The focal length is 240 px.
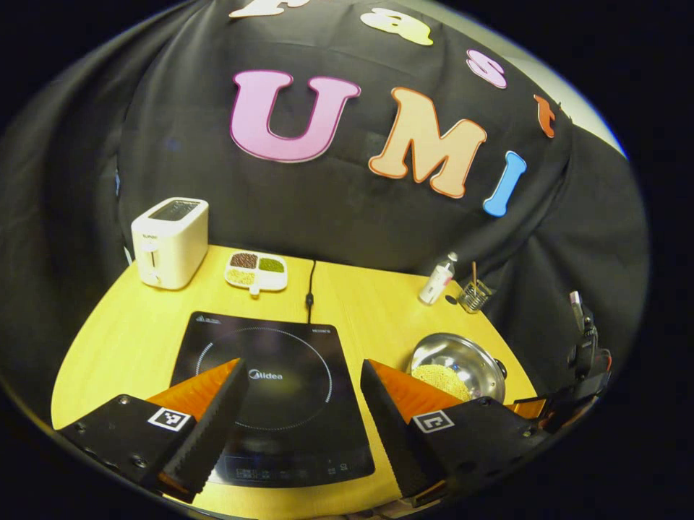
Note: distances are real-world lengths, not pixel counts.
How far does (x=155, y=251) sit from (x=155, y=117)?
45.7 centimetres

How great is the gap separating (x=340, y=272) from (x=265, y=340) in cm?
39.2

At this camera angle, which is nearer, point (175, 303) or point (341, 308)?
point (175, 303)

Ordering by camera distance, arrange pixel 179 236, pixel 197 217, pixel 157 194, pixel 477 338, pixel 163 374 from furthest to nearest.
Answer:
1. pixel 477 338
2. pixel 157 194
3. pixel 197 217
4. pixel 179 236
5. pixel 163 374

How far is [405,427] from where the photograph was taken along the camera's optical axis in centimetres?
7.2

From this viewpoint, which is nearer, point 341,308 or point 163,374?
point 163,374

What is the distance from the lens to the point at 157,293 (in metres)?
0.362

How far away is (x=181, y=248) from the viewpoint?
366 mm

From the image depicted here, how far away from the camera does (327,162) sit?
0.540 meters

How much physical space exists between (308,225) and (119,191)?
0.633 metres

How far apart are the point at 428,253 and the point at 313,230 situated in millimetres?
408

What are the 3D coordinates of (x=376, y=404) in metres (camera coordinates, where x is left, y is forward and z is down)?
(-0.021, 0.107, 0.093)

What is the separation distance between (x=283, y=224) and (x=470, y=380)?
0.663 m

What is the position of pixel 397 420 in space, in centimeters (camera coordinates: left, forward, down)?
(-2.7, 7.8, 8.0)

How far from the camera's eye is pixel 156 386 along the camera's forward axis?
200mm

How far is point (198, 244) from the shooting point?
461 mm

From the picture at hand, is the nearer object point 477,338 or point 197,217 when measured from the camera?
point 197,217

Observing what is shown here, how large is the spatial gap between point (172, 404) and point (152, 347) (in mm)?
318

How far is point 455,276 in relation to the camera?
2.875ft

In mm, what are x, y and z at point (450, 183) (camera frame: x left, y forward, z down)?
(-320, 617, -257)

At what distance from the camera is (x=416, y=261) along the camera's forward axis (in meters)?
0.789

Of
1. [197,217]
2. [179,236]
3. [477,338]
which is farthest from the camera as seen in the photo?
[477,338]

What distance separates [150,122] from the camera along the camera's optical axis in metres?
0.342
